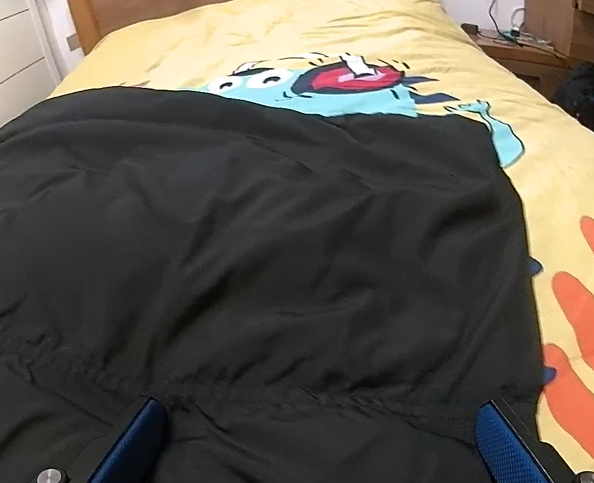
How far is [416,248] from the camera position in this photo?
13.2cm

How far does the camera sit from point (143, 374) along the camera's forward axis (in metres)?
0.104

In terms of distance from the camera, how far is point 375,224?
13.5 centimetres

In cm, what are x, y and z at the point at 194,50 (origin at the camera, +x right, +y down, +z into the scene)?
(-31.4, -58.8, 99.0)

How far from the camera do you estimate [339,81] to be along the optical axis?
57.2 cm

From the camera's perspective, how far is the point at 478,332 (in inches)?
4.41

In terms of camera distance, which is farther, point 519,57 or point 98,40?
point 98,40

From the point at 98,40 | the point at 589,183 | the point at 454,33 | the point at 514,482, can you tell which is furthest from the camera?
the point at 98,40

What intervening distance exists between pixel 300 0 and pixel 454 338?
1.271 m

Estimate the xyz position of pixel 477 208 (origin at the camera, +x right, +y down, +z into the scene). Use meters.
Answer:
(0.081, -0.017, 0.154)

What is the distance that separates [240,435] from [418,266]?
3.26 inches

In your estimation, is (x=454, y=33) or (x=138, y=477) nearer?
(x=138, y=477)

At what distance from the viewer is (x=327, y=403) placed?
9.9 cm

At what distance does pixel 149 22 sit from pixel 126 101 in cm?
145.0

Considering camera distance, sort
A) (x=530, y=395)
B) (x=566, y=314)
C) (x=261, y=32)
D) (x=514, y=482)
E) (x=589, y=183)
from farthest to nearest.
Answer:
(x=261, y=32) → (x=589, y=183) → (x=566, y=314) → (x=530, y=395) → (x=514, y=482)

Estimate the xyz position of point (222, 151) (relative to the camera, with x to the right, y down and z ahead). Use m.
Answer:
(-0.036, -0.044, 0.173)

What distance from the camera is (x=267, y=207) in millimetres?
133

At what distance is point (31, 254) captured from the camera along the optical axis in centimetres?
11.6

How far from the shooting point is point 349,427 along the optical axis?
9.3 cm

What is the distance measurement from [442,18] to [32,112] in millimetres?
1146

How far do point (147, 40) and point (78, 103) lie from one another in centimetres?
123.3

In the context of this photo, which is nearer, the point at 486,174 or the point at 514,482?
the point at 514,482

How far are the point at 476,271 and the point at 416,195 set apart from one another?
0.131ft
